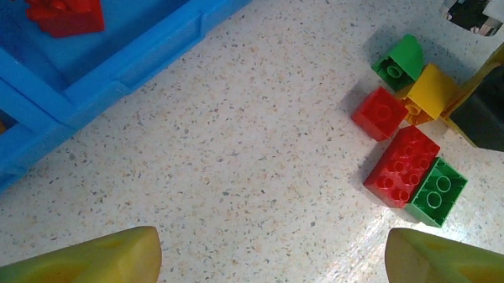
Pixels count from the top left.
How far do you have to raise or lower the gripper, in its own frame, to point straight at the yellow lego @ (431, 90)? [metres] 0.023 m down
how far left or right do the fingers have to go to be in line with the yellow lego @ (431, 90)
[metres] 0.130 m to the right
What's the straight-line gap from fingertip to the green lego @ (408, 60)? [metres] about 0.228 m
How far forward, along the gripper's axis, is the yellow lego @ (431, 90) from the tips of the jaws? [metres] about 0.186 m
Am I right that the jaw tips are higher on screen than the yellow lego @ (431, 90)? no
